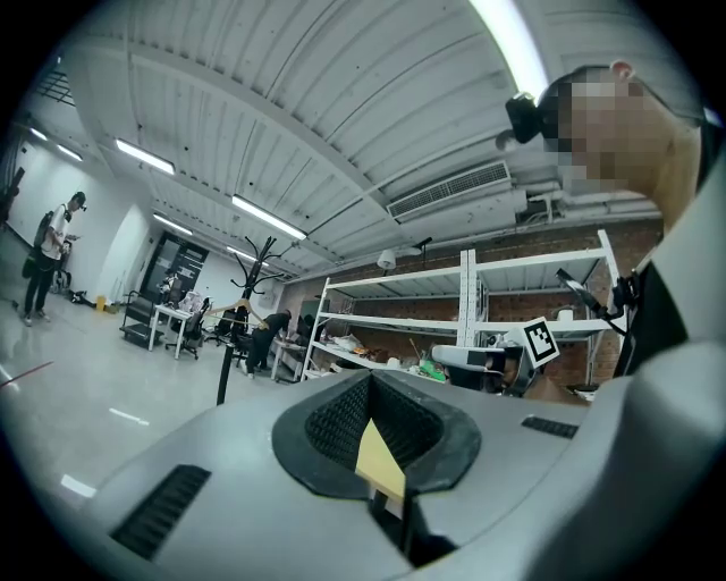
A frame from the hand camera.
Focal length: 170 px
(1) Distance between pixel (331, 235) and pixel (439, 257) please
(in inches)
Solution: I get 78.0 in.
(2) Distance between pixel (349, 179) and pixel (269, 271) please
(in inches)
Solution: I get 206.1 in.
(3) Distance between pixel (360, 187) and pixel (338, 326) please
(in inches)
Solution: I get 87.5 in.
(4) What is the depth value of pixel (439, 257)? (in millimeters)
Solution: About 2119 mm from the camera.
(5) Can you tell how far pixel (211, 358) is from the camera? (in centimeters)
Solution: About 268.1 cm from the camera.
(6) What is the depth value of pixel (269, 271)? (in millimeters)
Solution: About 5655 mm.
